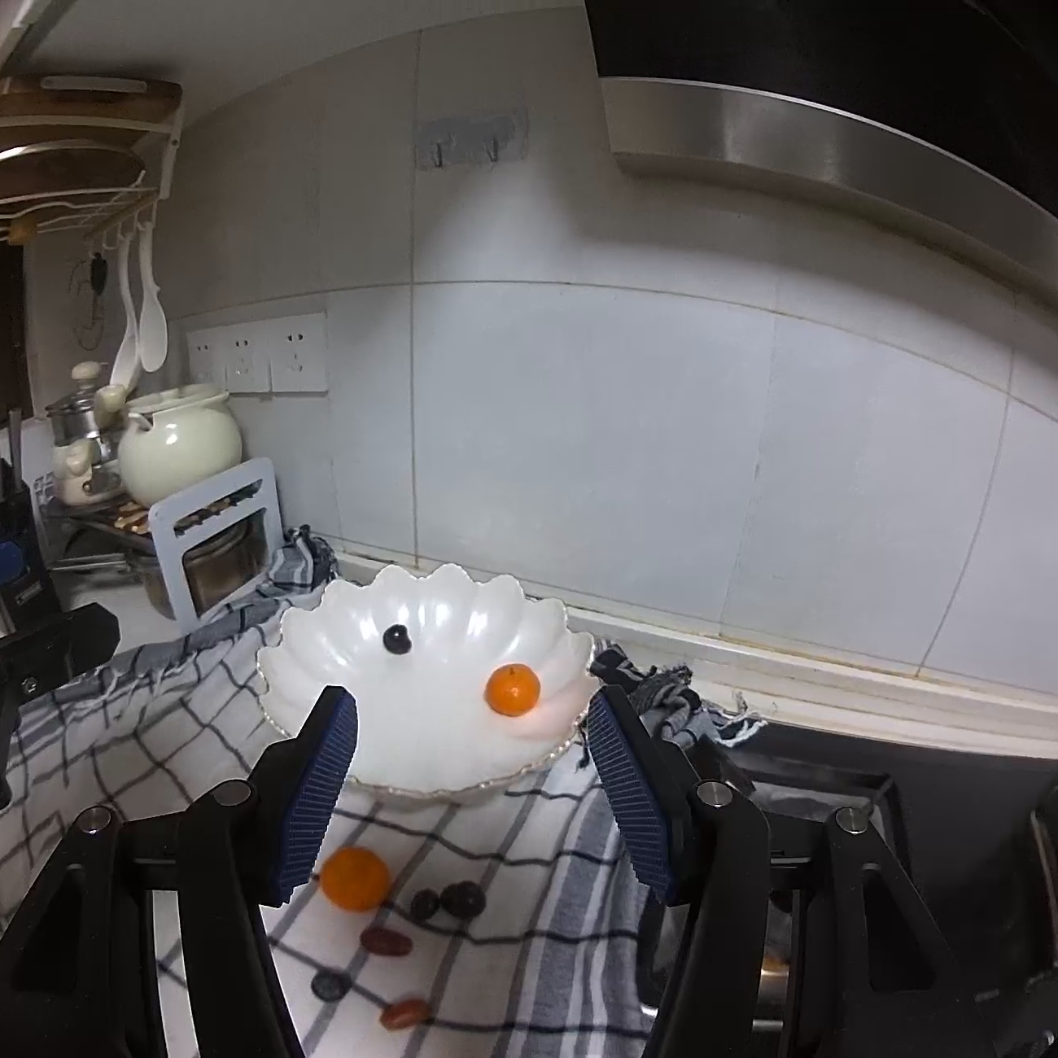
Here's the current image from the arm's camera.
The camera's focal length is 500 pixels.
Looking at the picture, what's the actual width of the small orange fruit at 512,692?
4.7 centimetres.

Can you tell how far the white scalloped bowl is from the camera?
40.1 centimetres.

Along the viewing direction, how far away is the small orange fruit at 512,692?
41.0 centimetres.

